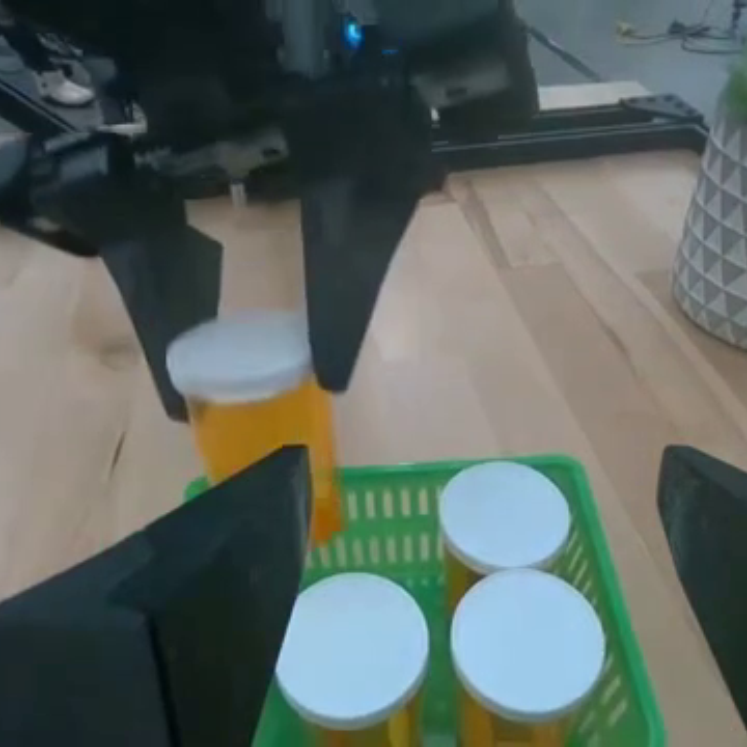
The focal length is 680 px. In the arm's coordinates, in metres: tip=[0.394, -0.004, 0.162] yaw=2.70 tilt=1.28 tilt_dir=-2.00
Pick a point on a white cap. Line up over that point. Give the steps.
White cap: at (503, 505)
Going straight down, the gripper lands: below the picture
Error right in the picture ≈ 0.013 m
Error up in the picture ≈ 0.082 m
Picture right, in the arm's axes = (cos(yaw), sin(yaw)) = (cos(2.70), sin(2.70)) = (-0.904, 0.427)
Picture up, in the arm's axes = (-sin(yaw), cos(yaw)) = (-0.427, -0.904)
Move = error right · picture right + error up · picture up = 0.013 · (-0.904, 0.427) + 0.082 · (-0.427, -0.904) = (-0.047, -0.069) m
New position = tip + move = (0.394, -0.004) + (-0.047, -0.069) = (0.347, -0.073) m
Distance to move = √((-0.047)² + (-0.069)²) = 0.083 m
Lined up before the move (within 0.02 m)? 0.083 ≥ 0.02, so no
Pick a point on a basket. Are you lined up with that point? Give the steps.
Basket: at (386, 542)
Going straight down, the gripper lands: below the picture
Error right in the picture ≈ -0.032 m
Error up in the picture ≈ 0.107 m
Picture right, in the arm's axes = (cos(yaw), sin(yaw)) = (cos(2.70), sin(2.70)) = (-0.904, 0.427)
Picture up, in the arm's axes = (-sin(yaw), cos(yaw)) = (-0.427, -0.904)
Move = error right · picture right + error up · picture up = -0.032 · (-0.904, 0.427) + 0.107 · (-0.427, -0.904) = (-0.017, -0.110) m
New position = tip + move = (0.394, -0.004) + (-0.017, -0.110) = (0.377, -0.114) m
Distance to move = √((-0.017)² + (-0.110)²) = 0.111 m
Lined up (within 0.02 m)? 0.111 ≥ 0.02, so no
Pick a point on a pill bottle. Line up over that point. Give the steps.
Pill bottle: at (239, 360)
Going straight down, the gripper lands: below the picture
Error right in the picture ≈ -0.063 m
Error up in the picture ≈ 0.075 m
Picture right, in the arm's axes = (cos(yaw), sin(yaw)) = (cos(2.70), sin(2.70)) = (-0.904, 0.427)
Picture up, in the arm's axes = (-sin(yaw), cos(yaw)) = (-0.427, -0.904)
Move = error right · picture right + error up · picture up = -0.063 · (-0.904, 0.427) + 0.075 · (-0.427, -0.904) = (0.025, -0.095) m
New position = tip + move = (0.394, -0.004) + (0.025, -0.095) = (0.419, -0.099) m
Distance to move = √(0.025² + (-0.095)²) = 0.098 m
Lined up before the move (within 0.02 m)? 0.098 ≥ 0.02, so no
